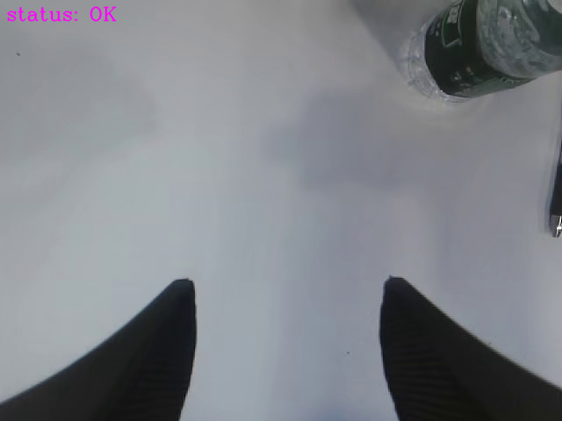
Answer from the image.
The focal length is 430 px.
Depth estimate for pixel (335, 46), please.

about 278 millimeters

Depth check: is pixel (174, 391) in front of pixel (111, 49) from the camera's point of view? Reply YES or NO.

YES

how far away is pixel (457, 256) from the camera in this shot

about 300 millimeters

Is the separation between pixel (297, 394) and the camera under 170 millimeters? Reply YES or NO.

NO

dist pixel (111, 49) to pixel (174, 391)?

about 216 millimeters

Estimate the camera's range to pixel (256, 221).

about 275 millimeters

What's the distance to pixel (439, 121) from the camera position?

about 293 millimeters

